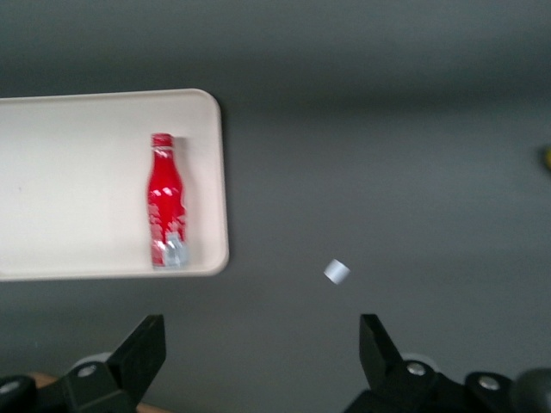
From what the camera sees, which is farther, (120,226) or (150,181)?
(120,226)

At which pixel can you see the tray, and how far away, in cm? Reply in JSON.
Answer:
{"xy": [77, 189], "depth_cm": 49.9}

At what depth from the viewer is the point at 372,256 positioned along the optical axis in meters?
0.501

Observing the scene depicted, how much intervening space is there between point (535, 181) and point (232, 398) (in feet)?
1.876

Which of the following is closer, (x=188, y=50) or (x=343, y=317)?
(x=188, y=50)

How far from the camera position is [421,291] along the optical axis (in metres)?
0.506

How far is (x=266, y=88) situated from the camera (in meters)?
0.481

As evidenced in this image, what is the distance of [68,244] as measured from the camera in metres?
0.507

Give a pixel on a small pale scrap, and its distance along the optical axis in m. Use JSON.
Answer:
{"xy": [337, 272], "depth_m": 0.504}

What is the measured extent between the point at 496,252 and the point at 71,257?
65.1cm

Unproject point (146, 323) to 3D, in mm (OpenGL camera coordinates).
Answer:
(-52, -46, -129)

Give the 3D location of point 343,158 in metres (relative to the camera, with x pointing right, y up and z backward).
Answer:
(0.094, 0.071, -0.489)

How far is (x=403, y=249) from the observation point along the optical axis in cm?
50.0

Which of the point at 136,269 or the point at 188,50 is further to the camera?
the point at 136,269

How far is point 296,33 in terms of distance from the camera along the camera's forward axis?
0.473 m

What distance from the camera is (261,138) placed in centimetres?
48.8

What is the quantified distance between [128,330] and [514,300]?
602 millimetres

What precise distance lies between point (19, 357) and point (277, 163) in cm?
51.1

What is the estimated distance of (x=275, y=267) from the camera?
0.505 m
